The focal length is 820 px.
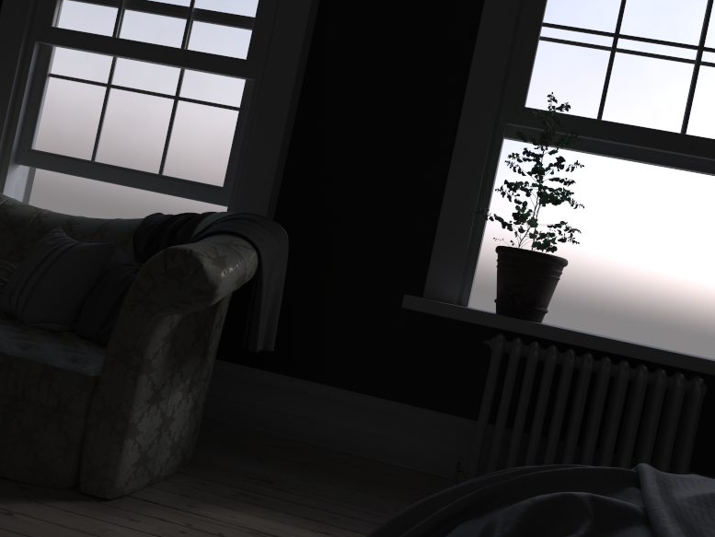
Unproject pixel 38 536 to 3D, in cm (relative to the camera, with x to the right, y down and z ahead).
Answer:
(-97, 81, 252)

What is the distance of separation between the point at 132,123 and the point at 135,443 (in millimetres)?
2358

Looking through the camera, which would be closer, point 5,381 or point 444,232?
point 5,381

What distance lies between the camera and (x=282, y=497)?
11.2 feet

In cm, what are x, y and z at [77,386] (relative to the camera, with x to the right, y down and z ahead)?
(-101, 42, 299)

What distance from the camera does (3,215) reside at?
424 centimetres

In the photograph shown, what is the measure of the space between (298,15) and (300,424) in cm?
224

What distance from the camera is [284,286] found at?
15.0 feet

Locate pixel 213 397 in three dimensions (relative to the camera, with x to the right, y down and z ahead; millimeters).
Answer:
(-801, 721, 4610)

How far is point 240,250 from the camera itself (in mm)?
3124

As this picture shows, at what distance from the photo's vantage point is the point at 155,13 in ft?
15.5

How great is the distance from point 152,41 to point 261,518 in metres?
2.88

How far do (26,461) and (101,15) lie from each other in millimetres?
2826

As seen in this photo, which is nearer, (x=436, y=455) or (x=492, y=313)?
(x=492, y=313)

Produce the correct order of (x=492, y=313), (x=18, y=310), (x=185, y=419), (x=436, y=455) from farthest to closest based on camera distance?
1. (x=436, y=455)
2. (x=492, y=313)
3. (x=18, y=310)
4. (x=185, y=419)

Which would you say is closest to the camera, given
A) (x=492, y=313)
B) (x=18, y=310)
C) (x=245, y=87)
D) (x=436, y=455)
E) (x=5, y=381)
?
(x=5, y=381)

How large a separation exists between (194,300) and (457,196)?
5.96 ft

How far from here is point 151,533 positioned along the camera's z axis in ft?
8.93

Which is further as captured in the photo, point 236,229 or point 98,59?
point 98,59

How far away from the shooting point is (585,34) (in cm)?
421

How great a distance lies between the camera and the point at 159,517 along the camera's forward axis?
289 cm

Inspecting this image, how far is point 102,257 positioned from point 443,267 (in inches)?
66.4

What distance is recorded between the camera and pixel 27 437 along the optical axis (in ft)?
9.87
